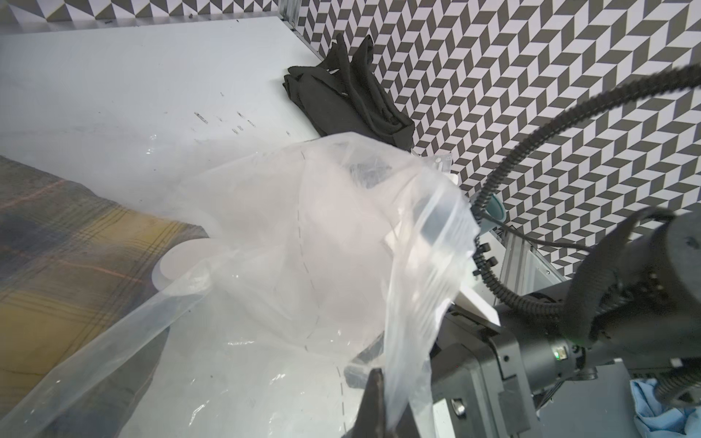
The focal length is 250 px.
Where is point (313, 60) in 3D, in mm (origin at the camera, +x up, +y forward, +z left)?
(327, 513, 101)

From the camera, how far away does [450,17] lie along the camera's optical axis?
44.8cm

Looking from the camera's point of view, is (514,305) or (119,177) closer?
(514,305)

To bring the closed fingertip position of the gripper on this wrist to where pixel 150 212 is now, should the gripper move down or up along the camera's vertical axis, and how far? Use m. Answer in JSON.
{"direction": "up", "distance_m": 0.064}

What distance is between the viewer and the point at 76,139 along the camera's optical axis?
25.9 cm

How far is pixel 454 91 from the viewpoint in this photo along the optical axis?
20.10 inches

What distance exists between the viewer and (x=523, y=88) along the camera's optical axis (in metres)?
0.46

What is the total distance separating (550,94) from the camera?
1.459 feet

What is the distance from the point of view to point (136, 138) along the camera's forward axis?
0.29 meters

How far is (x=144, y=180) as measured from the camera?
0.27m

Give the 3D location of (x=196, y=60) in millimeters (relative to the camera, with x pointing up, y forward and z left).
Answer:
(246, 386, 261)

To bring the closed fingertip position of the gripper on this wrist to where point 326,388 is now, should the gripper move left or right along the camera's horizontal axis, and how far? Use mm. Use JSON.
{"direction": "left", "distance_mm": 38}

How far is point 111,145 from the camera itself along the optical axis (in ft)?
0.90

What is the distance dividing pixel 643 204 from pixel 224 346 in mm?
728

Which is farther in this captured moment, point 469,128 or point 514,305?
point 469,128

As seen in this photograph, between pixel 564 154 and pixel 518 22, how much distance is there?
0.802 feet

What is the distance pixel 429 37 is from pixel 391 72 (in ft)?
0.32

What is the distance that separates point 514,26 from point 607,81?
173mm

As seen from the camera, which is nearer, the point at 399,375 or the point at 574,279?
the point at 399,375

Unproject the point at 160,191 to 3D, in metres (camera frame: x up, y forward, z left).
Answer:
(0.038, 0.277, 0.228)

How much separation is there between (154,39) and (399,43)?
0.42 m

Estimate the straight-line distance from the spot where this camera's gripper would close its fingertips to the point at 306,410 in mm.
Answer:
208

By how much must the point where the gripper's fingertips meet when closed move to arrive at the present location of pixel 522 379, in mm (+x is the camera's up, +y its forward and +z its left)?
(-27, 37, -87)

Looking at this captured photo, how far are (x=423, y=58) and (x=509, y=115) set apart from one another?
0.20 meters

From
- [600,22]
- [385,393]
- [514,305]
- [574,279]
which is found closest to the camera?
[385,393]

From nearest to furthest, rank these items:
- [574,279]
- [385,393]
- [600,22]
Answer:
[385,393]
[574,279]
[600,22]

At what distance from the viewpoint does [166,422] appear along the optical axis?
0.21 m
